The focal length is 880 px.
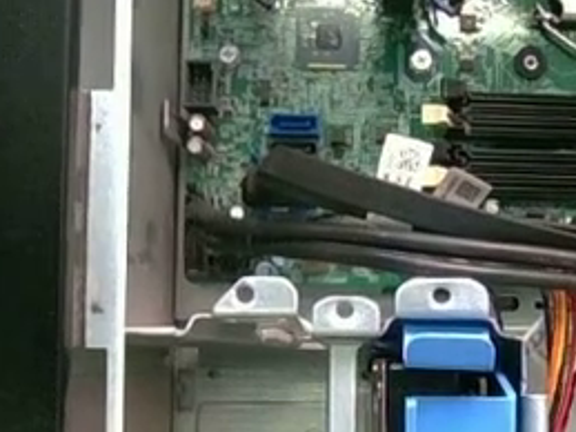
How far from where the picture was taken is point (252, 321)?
17.5 centimetres

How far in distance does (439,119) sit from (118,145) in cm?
15.4

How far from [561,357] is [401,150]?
73mm

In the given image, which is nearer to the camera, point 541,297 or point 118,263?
point 118,263

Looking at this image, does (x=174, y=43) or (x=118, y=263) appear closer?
(x=118, y=263)

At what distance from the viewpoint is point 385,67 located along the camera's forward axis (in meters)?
0.314

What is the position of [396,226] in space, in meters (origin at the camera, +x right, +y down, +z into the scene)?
(0.029, 0.003, 0.238)

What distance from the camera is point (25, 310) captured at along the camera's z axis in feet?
0.491

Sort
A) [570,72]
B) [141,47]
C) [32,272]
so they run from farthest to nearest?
[570,72], [141,47], [32,272]

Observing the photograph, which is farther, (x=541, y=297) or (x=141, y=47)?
(x=141, y=47)

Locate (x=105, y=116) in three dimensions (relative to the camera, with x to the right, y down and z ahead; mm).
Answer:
(-30, -16, 161)

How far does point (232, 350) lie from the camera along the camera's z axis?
1.030 ft

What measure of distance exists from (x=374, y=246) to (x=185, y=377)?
0.109m

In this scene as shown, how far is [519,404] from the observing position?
16.5 centimetres

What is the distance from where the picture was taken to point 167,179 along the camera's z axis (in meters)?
0.293

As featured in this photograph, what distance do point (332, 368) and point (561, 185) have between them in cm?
16.2

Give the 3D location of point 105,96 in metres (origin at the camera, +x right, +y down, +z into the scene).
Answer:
(-0.030, -0.020, 0.161)

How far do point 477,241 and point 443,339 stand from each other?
0.080 metres

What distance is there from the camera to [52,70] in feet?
0.512

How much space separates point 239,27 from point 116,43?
0.161m

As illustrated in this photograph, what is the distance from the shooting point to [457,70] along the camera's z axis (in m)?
0.311

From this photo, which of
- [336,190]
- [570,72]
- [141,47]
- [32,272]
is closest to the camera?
[32,272]

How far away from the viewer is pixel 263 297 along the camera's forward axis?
16.3cm
